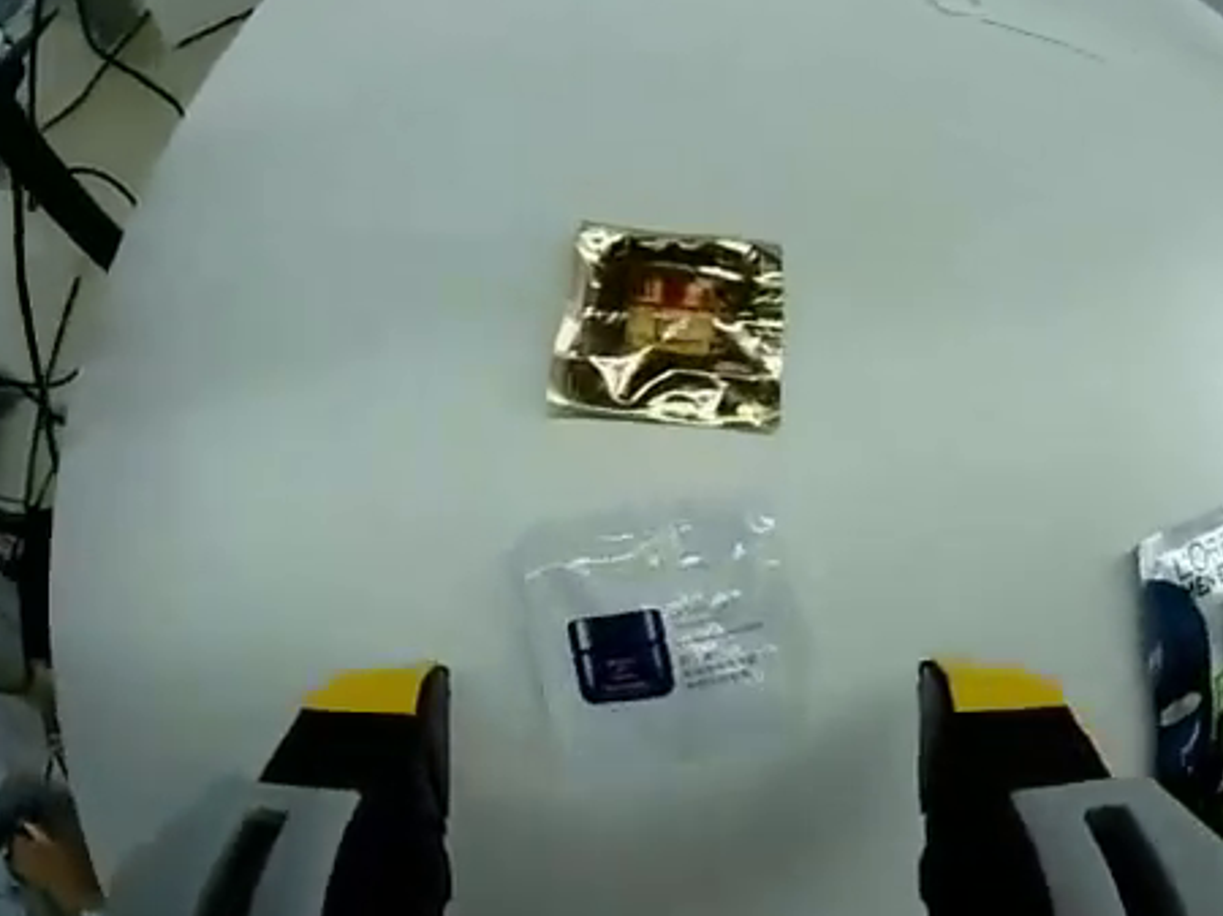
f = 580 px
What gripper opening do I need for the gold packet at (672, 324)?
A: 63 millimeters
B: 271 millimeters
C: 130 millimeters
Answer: A
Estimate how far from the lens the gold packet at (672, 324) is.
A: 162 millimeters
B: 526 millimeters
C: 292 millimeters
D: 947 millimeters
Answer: A
